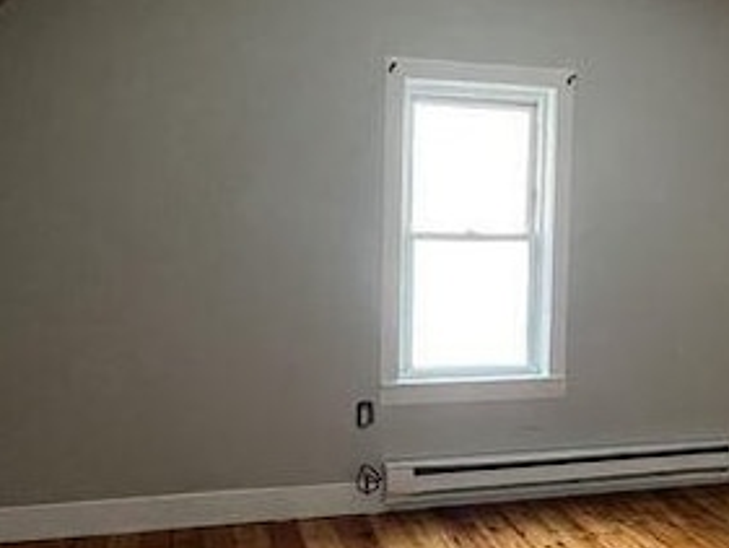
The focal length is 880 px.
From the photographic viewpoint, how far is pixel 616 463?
3680 mm

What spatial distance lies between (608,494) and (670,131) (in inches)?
62.9

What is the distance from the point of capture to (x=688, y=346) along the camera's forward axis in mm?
3793

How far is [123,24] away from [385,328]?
1.47m

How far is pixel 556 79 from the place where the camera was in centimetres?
362

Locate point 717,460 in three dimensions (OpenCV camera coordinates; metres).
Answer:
(1.57, 0.83, 3.78)

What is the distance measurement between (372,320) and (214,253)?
66 cm

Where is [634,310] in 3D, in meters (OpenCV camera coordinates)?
(1.18, 0.16, 3.74)

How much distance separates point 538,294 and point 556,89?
0.86 meters

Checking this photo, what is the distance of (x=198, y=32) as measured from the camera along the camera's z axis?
3.33 m

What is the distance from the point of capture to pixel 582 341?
3704mm

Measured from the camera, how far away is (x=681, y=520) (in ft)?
11.1

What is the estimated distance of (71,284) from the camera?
3295 millimetres

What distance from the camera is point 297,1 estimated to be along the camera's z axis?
340cm

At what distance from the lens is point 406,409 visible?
11.7 feet

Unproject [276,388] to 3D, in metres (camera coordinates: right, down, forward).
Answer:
(-0.33, 0.44, 3.46)

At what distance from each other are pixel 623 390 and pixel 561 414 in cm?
30

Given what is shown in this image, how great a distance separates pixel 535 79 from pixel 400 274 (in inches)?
38.6
